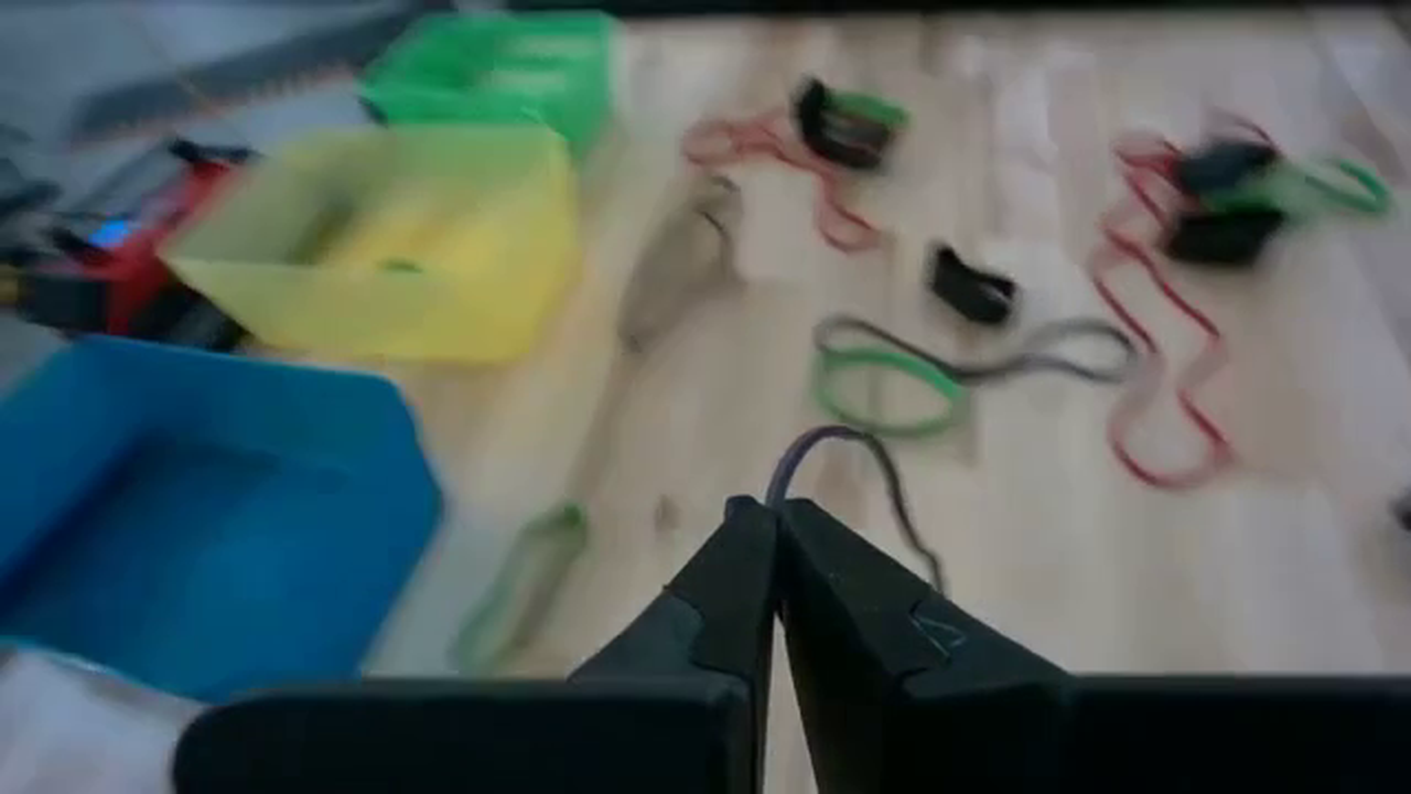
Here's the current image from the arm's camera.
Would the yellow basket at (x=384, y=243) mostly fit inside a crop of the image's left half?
yes

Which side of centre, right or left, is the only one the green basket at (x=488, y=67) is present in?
left

